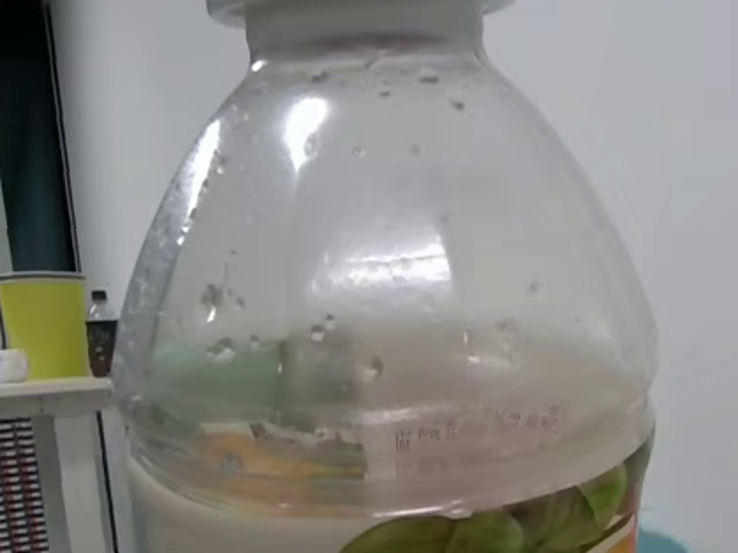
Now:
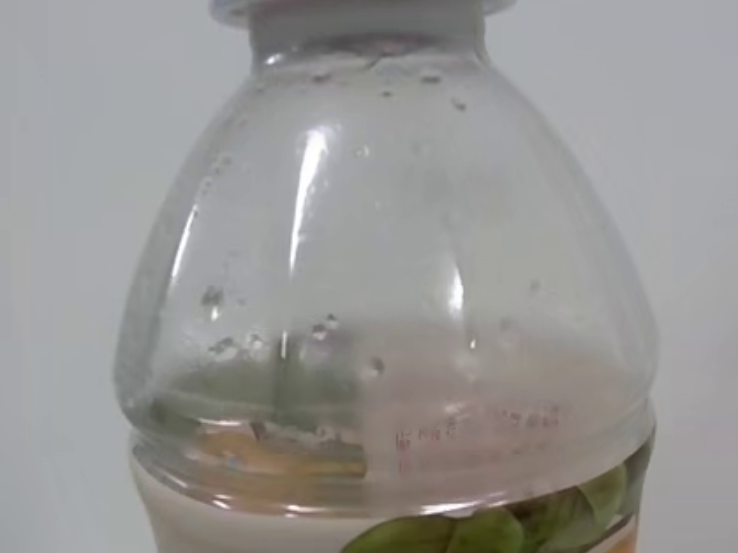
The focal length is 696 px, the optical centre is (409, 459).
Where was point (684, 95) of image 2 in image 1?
out of view
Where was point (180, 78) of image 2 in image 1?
[584, 100]
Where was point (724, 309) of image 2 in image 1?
out of view
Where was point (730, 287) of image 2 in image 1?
out of view
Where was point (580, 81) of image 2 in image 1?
out of view
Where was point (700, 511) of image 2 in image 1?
out of view
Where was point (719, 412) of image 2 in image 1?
out of view
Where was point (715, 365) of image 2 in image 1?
out of view
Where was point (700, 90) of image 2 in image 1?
out of view
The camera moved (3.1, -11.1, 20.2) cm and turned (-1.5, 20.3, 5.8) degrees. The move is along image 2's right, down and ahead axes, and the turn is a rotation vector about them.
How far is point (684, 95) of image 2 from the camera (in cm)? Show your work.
Match in image 1: out of view, so can't triangulate
Depth by eye ≈ 23.6 cm
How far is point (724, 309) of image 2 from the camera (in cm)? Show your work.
Match in image 1: out of view, so can't triangulate
Depth by eye ≈ 24.7 cm
